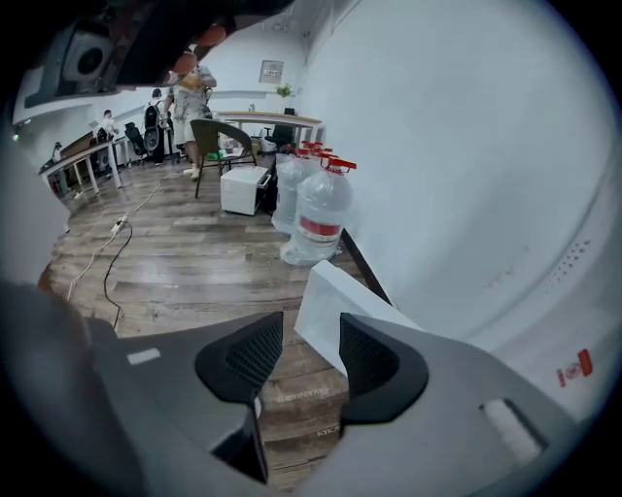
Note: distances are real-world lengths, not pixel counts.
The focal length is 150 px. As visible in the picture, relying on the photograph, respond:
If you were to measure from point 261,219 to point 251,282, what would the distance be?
1.692 feet

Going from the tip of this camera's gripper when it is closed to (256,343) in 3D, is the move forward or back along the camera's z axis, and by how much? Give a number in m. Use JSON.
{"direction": "back", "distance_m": 0.033}

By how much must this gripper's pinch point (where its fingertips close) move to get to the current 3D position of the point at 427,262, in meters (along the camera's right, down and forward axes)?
(0.396, 0.017, 0.314)

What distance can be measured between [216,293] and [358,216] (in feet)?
2.624

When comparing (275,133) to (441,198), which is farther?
(275,133)

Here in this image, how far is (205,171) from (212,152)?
1.170 meters

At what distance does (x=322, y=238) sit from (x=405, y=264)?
369 mm

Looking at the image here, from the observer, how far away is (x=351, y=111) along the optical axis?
2.588 feet

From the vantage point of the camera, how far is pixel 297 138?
6.146 ft

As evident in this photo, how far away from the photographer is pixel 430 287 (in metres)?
0.402

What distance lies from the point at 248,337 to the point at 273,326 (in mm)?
29

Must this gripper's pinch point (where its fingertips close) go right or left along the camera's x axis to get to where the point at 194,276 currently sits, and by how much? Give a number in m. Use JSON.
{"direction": "left", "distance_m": 0.530}

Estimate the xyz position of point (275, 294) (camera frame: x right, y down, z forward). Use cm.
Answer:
(-15.5, 22.4, 59.2)

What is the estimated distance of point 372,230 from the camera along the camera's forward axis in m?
0.696

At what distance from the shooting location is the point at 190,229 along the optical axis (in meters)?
0.781

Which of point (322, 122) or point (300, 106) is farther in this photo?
point (300, 106)

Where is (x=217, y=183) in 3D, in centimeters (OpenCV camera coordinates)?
(-102.4, -62.6, 136.7)

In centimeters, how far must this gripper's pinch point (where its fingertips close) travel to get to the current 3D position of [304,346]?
46.9

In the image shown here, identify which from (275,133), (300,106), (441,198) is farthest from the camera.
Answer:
(275,133)

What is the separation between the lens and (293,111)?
2501mm

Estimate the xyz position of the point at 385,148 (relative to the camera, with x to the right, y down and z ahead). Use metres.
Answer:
(0.340, -0.436, 0.572)

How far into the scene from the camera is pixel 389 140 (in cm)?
54.1

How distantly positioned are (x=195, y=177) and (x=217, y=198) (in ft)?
2.556

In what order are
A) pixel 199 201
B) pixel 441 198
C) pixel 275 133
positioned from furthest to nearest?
pixel 275 133
pixel 199 201
pixel 441 198

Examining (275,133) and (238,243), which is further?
(275,133)

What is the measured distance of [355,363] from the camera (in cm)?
8.2

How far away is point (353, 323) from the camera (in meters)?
0.090
